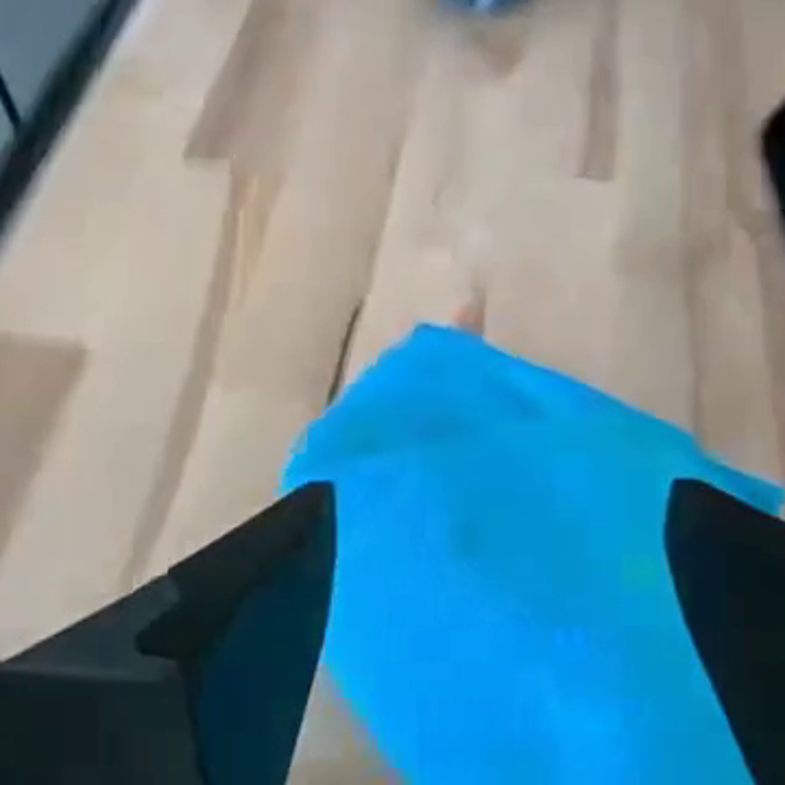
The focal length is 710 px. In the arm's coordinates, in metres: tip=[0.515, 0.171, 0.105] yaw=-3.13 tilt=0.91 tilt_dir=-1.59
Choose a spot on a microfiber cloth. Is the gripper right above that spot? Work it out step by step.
Microfiber cloth: at (513, 657)
Spot straight below the gripper: (471, 653)
Error right in the image ~ 0.012 m
Error up in the image ~ -0.001 m
Image right, in the arm's axes = (cos(yaw), sin(yaw)) = (cos(-3.13), sin(-3.13)) = (-1.000, -0.012)
Image up, in the arm's axes = (-sin(yaw), cos(yaw)) = (0.012, -1.000)
Move = error right * image right + error up * image up = 0.012 * (-1.000, -0.012) + (-0.001) * (0.012, -1.000) = (-0.012, 0.001) m
Target = tip + move = (0.515, 0.171) + (-0.012, 0.001) = (0.503, 0.172) m
Distance to move = sqrt((-0.012)**2 + 0.001**2) = 0.012 m
Lined up (within 0.02 m)? 0.012 < 0.02, so yes
